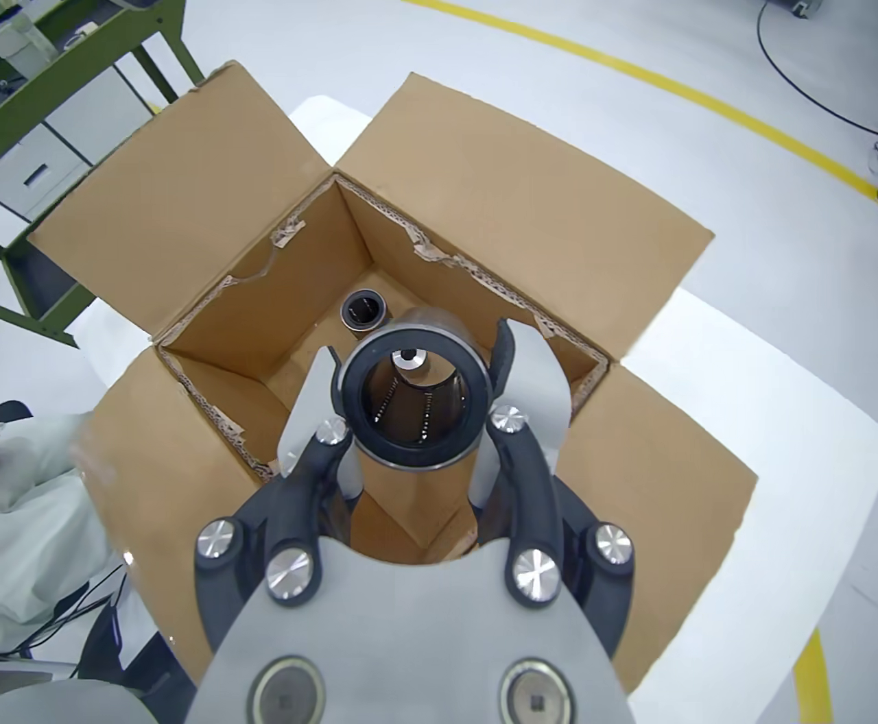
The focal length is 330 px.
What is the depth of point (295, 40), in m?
1.73
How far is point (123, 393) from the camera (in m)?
0.26
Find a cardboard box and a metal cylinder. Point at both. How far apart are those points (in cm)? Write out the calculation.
Cardboard box: at (215, 230), depth ~ 28.1 cm
Metal cylinder: at (364, 310), depth ~ 37.9 cm
Offset across the image ~ 12.7 cm
Depth offset = 37.9 - 28.1 = 9.8 cm
Total distance = sqrt(offset across the image**2 + depth offset**2) = sqrt(12.7**2 + 9.8**2) = 16.0 cm
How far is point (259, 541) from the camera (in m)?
0.07
